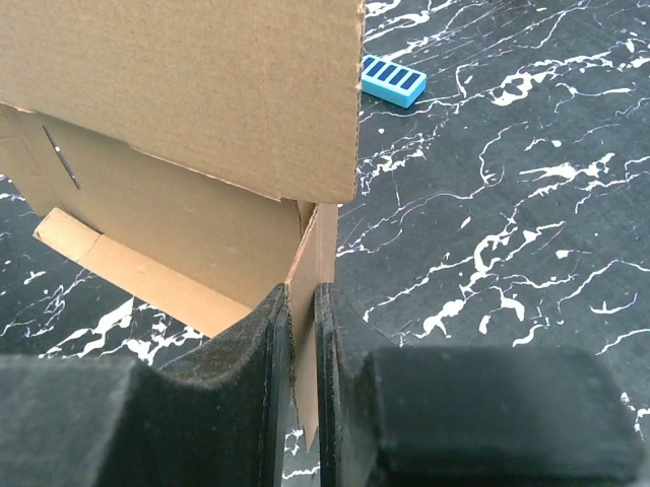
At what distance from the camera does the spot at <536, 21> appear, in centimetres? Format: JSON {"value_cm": 35.1}
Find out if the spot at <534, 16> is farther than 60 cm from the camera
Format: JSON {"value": false}
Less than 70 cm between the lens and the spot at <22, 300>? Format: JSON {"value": true}
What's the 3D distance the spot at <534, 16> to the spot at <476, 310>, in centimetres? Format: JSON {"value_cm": 29.1}
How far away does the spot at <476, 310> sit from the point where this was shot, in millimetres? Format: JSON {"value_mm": 232}
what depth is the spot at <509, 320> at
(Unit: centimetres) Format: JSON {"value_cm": 22.7}
